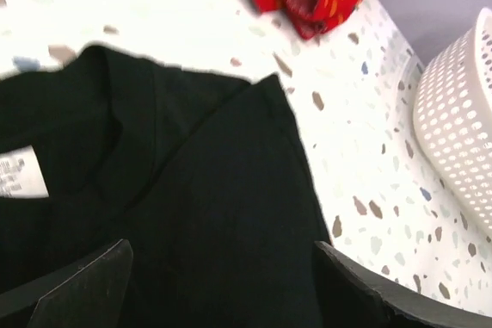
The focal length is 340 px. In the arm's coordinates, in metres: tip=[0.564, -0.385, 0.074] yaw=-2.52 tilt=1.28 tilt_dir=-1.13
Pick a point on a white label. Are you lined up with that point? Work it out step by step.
White label: pixel (3, 172)
Going straight down, the gripper lands at: (184, 261)
Error right in the picture ≈ -0.090 m
Error up in the picture ≈ 0.032 m
Picture right, in the arm's axes = (cos(yaw), sin(yaw)) = (cos(-2.52), sin(-2.52)) = (-0.813, -0.582)
Picture up, in the arm's axes = (-sin(yaw), cos(yaw)) = (0.582, -0.813)
Move = error right * picture right + error up * picture up = -0.090 * (-0.813, -0.582) + 0.032 * (0.582, -0.813) = (0.092, 0.026) m
Target = tip + move = (0.564, -0.385) + (0.092, 0.026) = (0.656, -0.359) m
Length of the move = sqrt(0.092^2 + 0.026^2) = 0.096 m
Lined up (within 0.02 m)? 0.096 >= 0.02, so no
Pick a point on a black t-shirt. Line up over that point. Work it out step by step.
Black t-shirt: pixel (216, 189)
Going straight down, the gripper lands at: (184, 261)
Error right in the picture ≈ 0.017 m
Error up in the picture ≈ 0.044 m
Picture right, in the arm's axes = (cos(yaw), sin(yaw)) = (cos(-2.52), sin(-2.52)) = (-0.813, -0.582)
Picture up, in the arm's axes = (-sin(yaw), cos(yaw)) = (0.582, -0.813)
Move = error right * picture right + error up * picture up = 0.017 * (-0.813, -0.582) + 0.044 * (0.582, -0.813) = (0.012, -0.046) m
Target = tip + move = (0.564, -0.385) + (0.012, -0.046) = (0.576, -0.431) m
Length of the move = sqrt(0.012^2 + (-0.046)^2) = 0.048 m
Lined up to begin with (within 0.02 m)? 0.048 >= 0.02, so no
